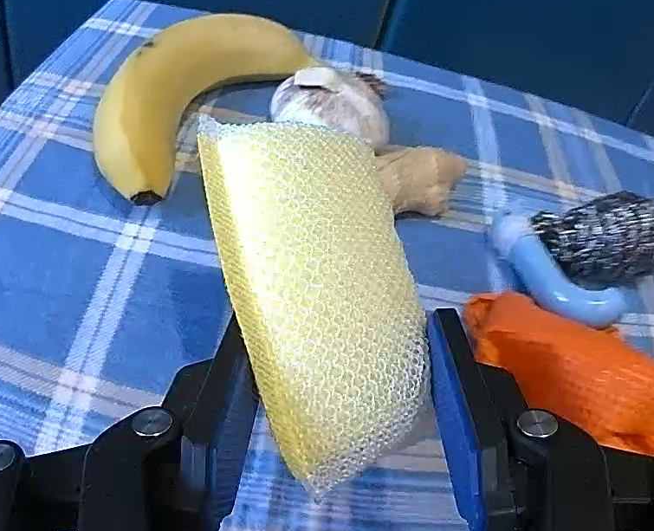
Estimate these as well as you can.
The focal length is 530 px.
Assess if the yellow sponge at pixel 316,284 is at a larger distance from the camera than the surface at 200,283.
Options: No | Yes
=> No
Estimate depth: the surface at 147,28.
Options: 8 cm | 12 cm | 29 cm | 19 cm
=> 29 cm
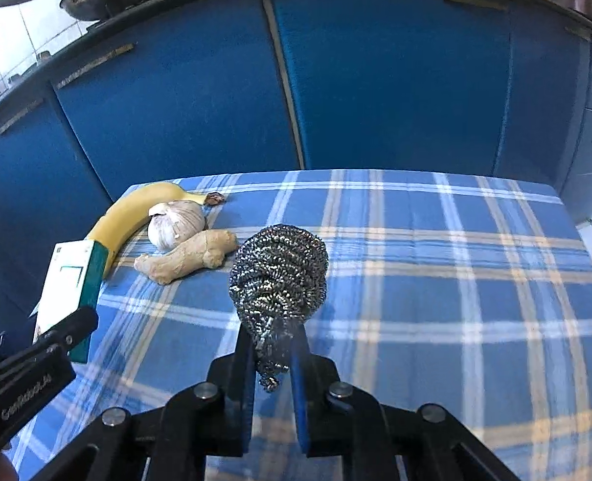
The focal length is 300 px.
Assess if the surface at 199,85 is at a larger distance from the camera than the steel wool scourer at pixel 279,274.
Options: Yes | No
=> Yes
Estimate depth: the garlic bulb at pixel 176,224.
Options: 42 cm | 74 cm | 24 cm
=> 24 cm
